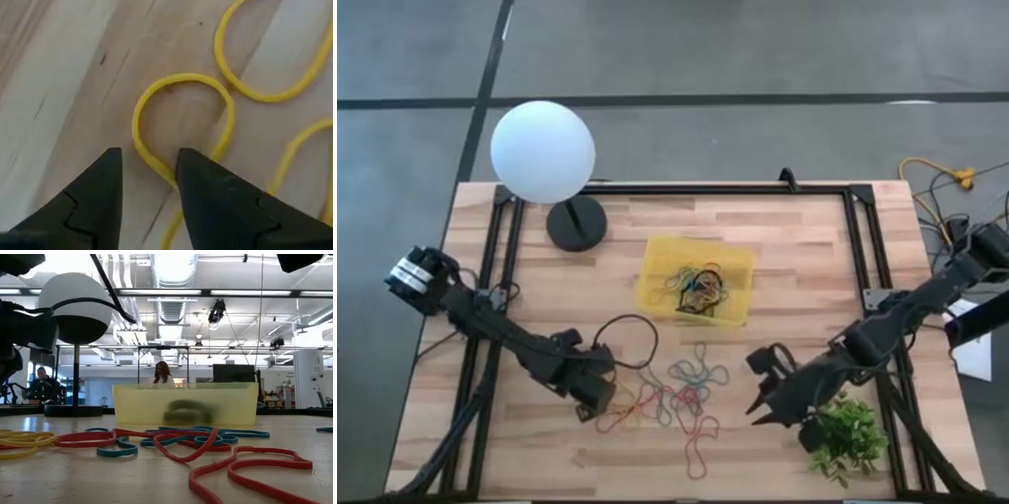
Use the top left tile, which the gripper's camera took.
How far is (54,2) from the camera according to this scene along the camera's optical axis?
0.092 m

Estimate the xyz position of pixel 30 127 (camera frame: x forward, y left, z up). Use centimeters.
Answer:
(10.1, 4.2, -0.1)

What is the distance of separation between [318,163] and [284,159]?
0.035ft

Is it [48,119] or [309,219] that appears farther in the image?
[48,119]

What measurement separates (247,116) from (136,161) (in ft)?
0.118

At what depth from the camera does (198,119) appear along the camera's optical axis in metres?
0.105

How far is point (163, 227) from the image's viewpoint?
0.374 feet

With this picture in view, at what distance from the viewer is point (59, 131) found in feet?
0.336

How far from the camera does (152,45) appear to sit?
0.098 metres

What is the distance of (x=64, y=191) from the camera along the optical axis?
7.4 centimetres

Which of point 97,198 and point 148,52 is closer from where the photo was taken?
point 97,198

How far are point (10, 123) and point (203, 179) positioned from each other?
60 millimetres

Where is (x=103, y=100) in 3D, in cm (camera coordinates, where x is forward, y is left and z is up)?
(10.1, 1.9, 0.7)

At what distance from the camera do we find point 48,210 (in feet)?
0.212

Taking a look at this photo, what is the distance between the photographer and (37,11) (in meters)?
0.092

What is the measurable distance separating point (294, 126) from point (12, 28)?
88mm

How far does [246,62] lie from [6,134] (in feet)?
0.247

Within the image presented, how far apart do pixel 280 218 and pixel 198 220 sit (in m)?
0.028

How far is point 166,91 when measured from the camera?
4.00 inches

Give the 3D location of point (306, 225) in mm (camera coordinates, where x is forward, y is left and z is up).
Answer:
(66, -24, -18)

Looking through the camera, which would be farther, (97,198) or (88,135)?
(88,135)
